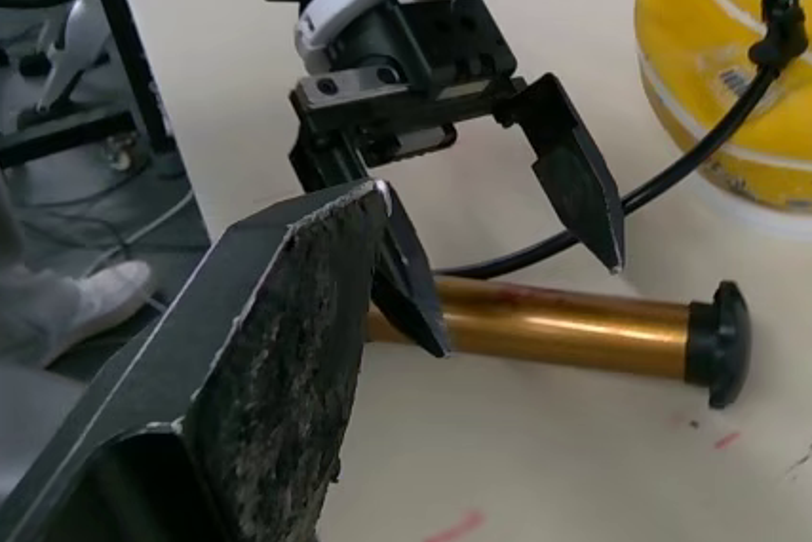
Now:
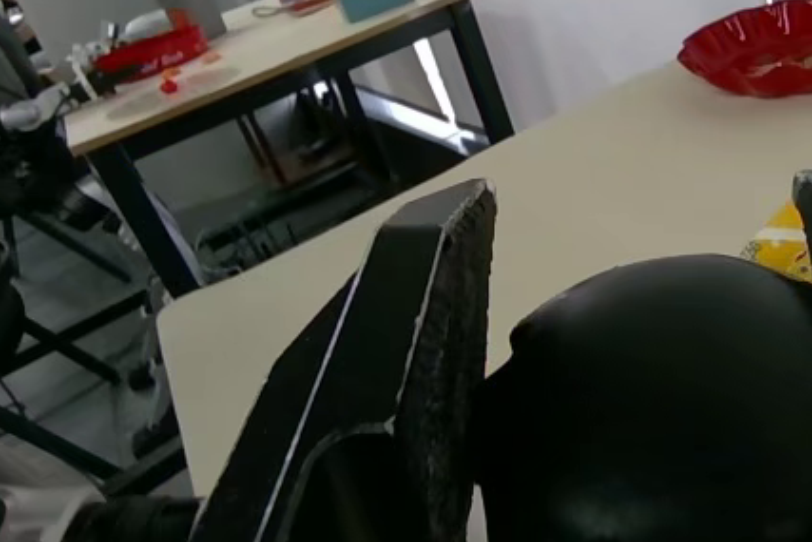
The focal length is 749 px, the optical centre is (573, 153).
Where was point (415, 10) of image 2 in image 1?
out of view
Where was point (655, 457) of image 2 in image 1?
on the gripper
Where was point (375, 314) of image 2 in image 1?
on the gripper
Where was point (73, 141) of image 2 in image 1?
out of view
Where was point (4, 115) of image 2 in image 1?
out of view
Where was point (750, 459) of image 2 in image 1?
on the gripper
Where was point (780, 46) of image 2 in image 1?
out of view
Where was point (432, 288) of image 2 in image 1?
on the gripper
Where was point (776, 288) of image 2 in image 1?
on the gripper
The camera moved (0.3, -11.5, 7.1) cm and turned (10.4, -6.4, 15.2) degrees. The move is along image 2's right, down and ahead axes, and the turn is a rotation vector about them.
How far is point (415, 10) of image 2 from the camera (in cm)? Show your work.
Same point in image 1: out of view, so can't triangulate
Depth by eye ≈ 147.2 cm
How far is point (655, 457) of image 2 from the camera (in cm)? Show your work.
Same point in image 1: it moves with the camera, so can't triangulate
Depth by eye ≈ 6.5 cm
